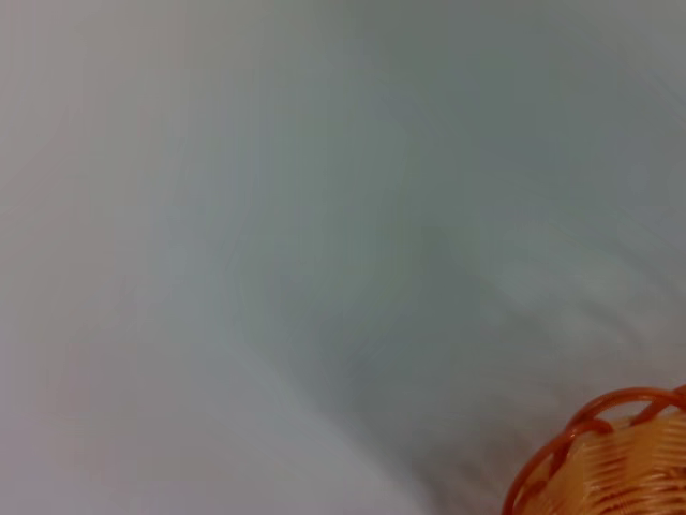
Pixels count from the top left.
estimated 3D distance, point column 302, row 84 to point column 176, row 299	9.6 cm
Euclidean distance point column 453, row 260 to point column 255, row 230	7.3 cm
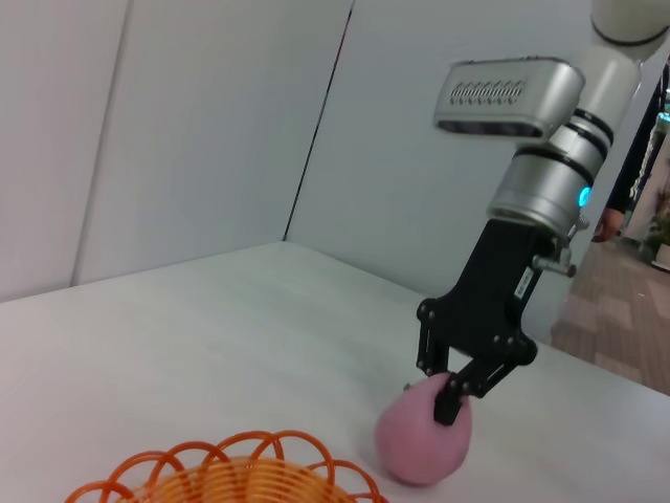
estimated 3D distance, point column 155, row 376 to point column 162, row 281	19.0 cm
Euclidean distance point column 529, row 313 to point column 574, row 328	212.7 cm
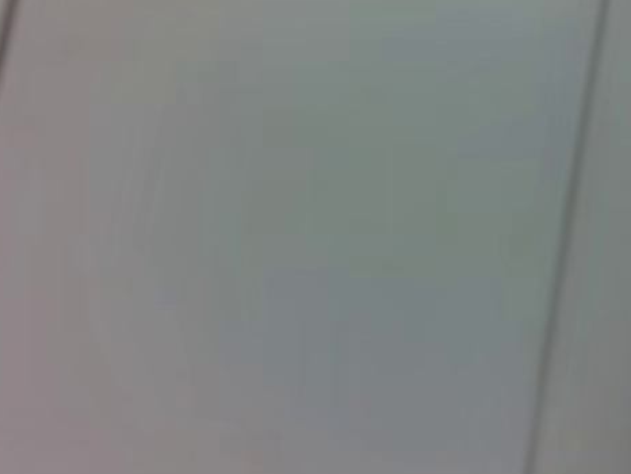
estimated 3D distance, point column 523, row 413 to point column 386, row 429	12.5 cm
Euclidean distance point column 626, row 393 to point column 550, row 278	13.2 cm
